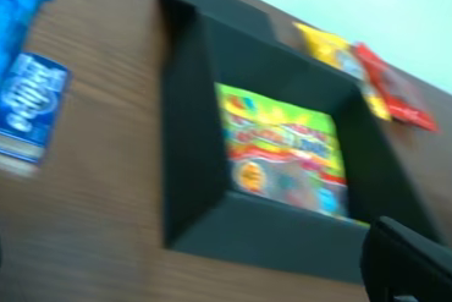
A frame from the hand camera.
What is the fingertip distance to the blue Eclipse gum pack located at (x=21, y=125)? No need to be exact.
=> roughly 183 mm
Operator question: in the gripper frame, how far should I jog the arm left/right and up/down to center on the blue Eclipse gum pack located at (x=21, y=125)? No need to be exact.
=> 98 mm to the left, 54 mm down
